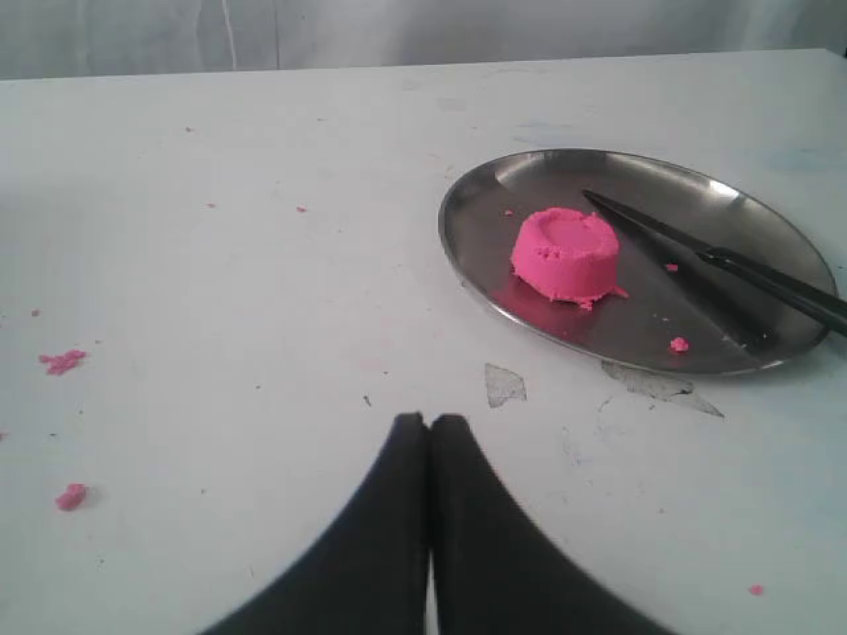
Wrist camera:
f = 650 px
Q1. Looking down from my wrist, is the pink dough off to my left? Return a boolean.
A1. False

